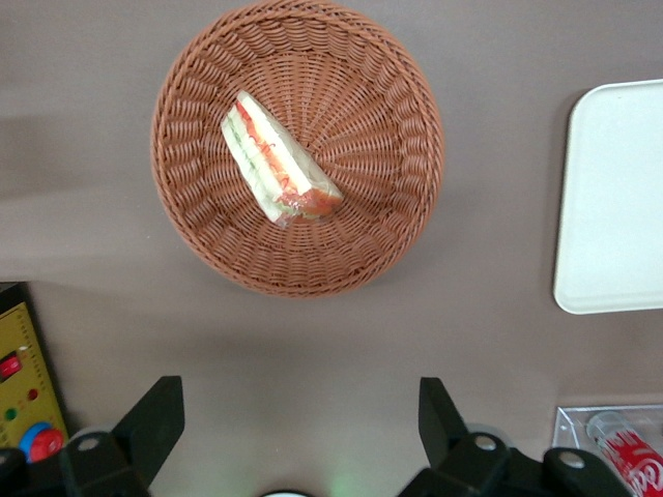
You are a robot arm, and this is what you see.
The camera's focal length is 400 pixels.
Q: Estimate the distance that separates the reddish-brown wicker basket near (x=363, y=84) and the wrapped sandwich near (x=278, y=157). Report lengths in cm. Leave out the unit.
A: 13.4
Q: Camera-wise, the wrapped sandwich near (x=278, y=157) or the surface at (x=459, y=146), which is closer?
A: wrapped sandwich near (x=278, y=157)
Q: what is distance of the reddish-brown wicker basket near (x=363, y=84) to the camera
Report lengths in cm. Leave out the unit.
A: 41.2
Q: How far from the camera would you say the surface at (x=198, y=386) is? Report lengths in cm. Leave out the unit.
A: 55.4
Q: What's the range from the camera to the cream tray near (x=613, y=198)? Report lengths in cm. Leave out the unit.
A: 45.9
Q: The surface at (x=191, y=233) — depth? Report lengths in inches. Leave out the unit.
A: 16.8
